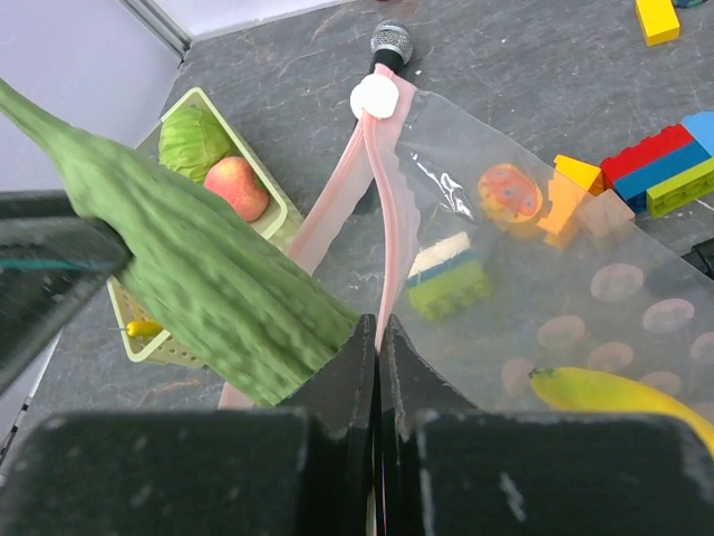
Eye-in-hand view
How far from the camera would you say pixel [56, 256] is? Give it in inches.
4.9in.

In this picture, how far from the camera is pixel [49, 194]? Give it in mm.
137mm.

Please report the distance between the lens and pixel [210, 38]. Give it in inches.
32.2in.

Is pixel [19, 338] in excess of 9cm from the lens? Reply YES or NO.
YES.

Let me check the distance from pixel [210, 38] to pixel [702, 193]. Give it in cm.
76.4cm.

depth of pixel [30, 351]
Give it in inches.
5.3in.

